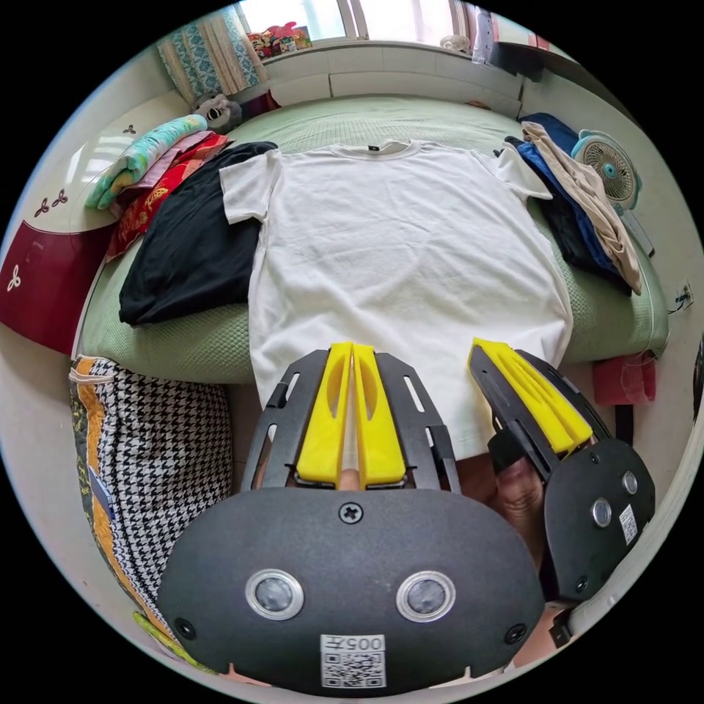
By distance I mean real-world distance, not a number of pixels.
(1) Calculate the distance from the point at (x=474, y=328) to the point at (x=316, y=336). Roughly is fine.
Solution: Approx. 19 cm
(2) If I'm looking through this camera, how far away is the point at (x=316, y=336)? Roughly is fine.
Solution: Approx. 23 cm
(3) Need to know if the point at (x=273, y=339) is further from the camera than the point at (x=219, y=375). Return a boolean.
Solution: False
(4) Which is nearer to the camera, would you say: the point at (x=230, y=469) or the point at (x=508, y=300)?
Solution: The point at (x=508, y=300)
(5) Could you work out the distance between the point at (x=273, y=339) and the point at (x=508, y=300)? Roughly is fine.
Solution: Approx. 31 cm
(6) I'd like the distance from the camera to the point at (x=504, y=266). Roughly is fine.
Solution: Approx. 22 cm
